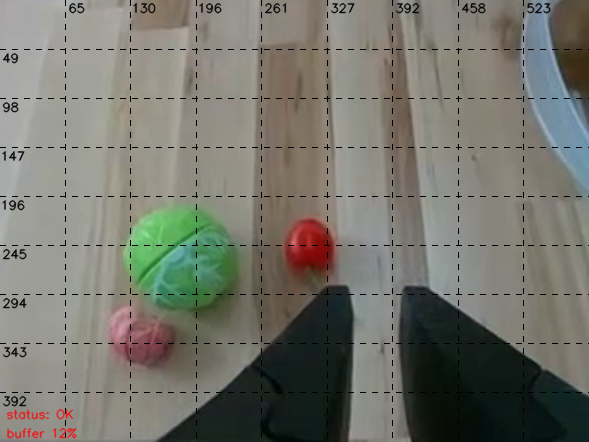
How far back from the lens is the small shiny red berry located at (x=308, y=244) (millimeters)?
~301 mm
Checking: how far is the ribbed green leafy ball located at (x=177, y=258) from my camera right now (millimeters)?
~282 mm
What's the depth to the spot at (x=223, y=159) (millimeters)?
~346 mm
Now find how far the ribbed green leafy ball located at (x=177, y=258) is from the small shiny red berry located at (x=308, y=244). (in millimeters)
~60 mm
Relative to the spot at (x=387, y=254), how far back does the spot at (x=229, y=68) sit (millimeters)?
~62 mm
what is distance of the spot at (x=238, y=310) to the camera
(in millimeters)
~308 mm
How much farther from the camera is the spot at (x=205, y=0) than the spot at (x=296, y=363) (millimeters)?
~323 mm
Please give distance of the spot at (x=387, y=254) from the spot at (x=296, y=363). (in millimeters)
~239 mm
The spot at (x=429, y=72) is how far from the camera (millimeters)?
~356 mm
